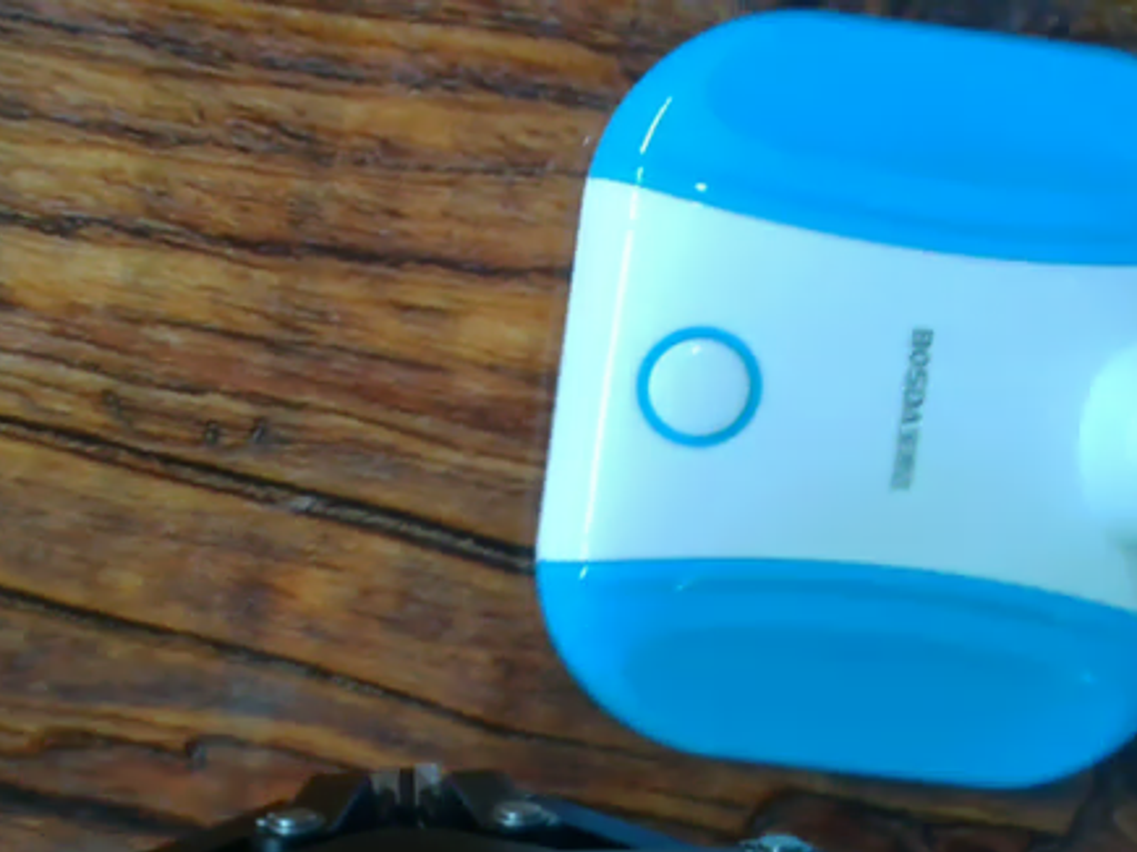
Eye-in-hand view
Estimate the camera's range to the button. No need to be exact.
Answer:
About 0.26m.
would the button be more than 0.06m across
Answer:
No.
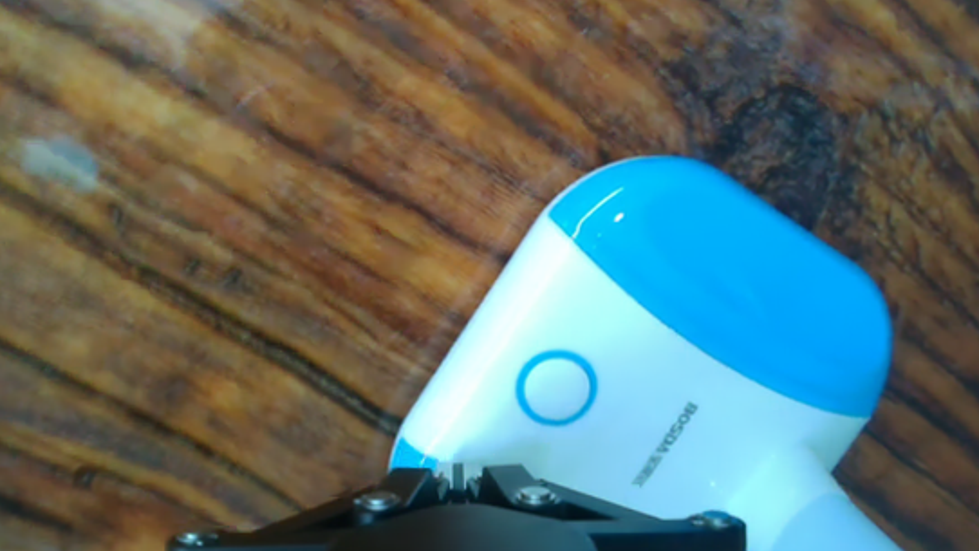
Estimate the camera's range to the button. No need to be exact.
Answer:
About 0.26m.
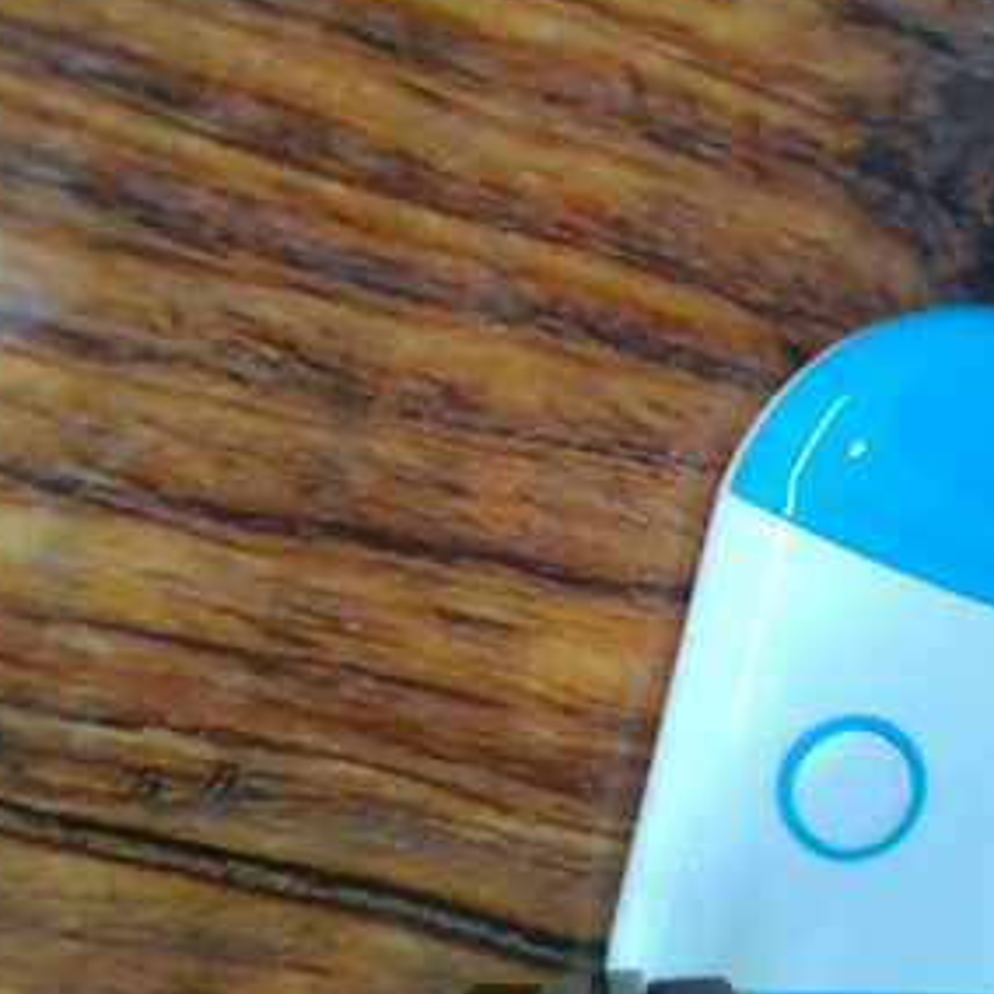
Estimate the camera's range to the button. No need to be exact.
Answer:
About 0.27m.
